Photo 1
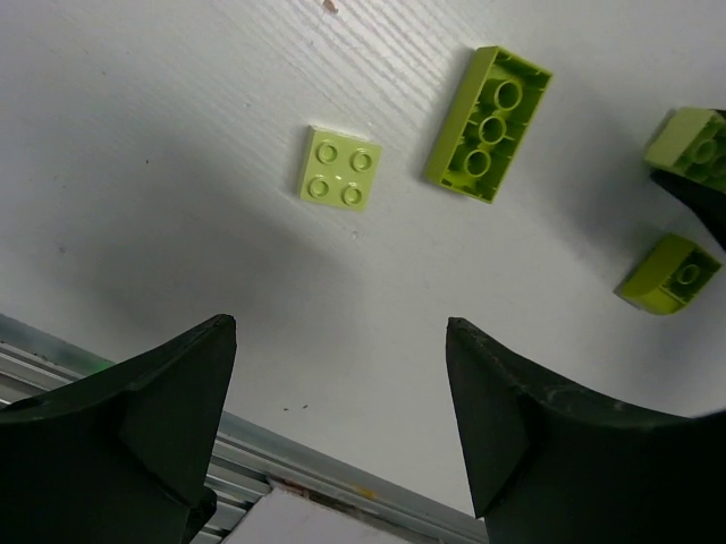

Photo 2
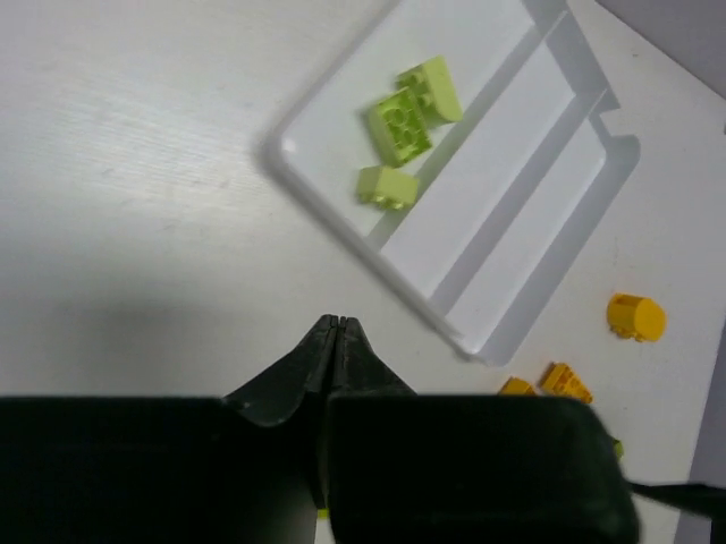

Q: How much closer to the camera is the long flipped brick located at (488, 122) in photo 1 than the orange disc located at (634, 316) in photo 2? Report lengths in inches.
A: 9.8 inches
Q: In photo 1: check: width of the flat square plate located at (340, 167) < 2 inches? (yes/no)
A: yes
